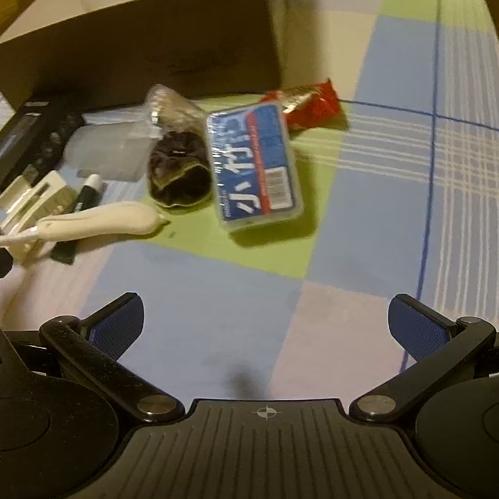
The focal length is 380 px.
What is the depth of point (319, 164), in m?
0.293
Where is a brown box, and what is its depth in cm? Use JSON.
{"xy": [187, 8], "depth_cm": 27.4}
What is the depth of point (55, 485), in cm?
3.4
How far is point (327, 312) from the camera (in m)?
0.225
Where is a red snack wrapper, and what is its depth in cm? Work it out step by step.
Position in the image: (310, 105)
Endpoints: (297, 86), (306, 128)
Span in pixels = sqrt((306 - 297)**2 + (128 - 86)**2) = 43 px
Real span ~ 3.7 cm
Distance from the camera = focal length * real span / span in pixels = 380 * 3.7 / 43 = 32.7 cm
